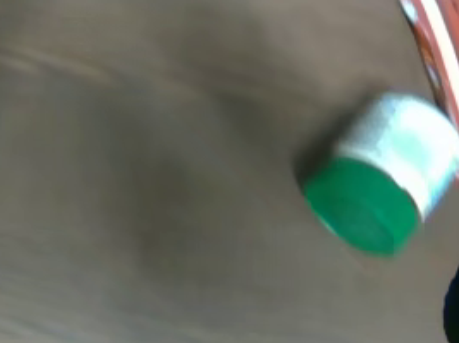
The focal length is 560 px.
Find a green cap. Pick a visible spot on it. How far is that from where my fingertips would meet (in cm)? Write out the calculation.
Where the fingertips would meet: at (172, 290), depth: about 9.5 cm
Green cap: at (363, 204), depth: about 32.1 cm
Forward = object depth - fingertip depth = 32.1 - 9.5 = 22.6 cm
Right of the fingertips: about 10.8 cm
Down from the fingertips: about 3.1 cm
Distance = sqrt(forward^2 + right^2 + down^2) = sqrt(22.6^2 + 10.8^2 + 3.1^2) = 25.2 cm
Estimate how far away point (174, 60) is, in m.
0.427
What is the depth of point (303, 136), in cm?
40.4
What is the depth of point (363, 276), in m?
0.361
